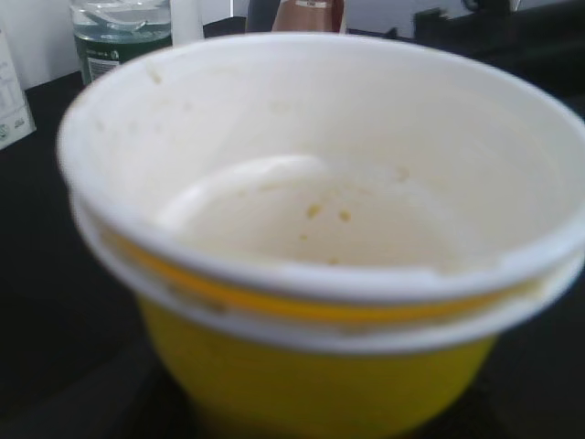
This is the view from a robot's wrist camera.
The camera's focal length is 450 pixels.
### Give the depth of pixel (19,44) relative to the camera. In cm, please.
~37.7 centimetres

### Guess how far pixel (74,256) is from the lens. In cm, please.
~21.8 centimetres

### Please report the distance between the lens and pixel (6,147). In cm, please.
~29.9 centimetres

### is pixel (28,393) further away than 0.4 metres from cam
nope

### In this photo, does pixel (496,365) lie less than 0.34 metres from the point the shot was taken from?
yep

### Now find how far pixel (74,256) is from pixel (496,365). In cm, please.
~19.4 centimetres

